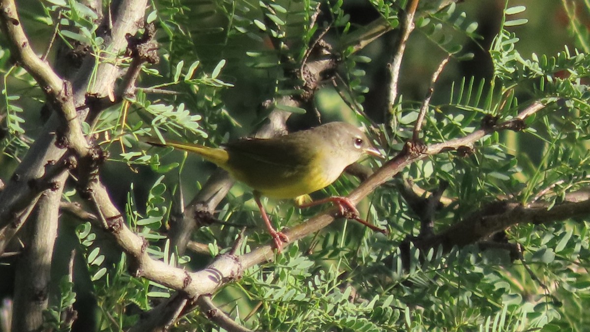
<question>Depth of the point at column 548, row 72 from the viewer? In centimetres, please.</question>
<answer>It's about 43.7 centimetres away.</answer>
<question>Depth of the point at column 499, row 48 from the viewer? In centimetres, please.</question>
<answer>It's about 45.1 centimetres away.</answer>
<question>Depth of the bird at column 290, row 164 from the viewer? In centimetres, please.</question>
<answer>It's about 62.4 centimetres away.</answer>
<question>Depth of the point at column 539, row 217 from the viewer? In centimetres, please.</question>
<answer>It's about 43.9 centimetres away.</answer>
<question>Depth of the point at column 457, row 177 from the viewer? In centimetres, please.</question>
<answer>It's about 47.8 centimetres away.</answer>
<question>Now find how far the bird at column 290, row 164 is from the point at column 548, row 72. In centimetres, please.</question>
<answer>Just about 21.9 centimetres.</answer>
<question>Distance from the point at column 457, row 177 to the point at column 539, row 217? In centimetres, please.</question>
<answer>5.0 centimetres or so.</answer>
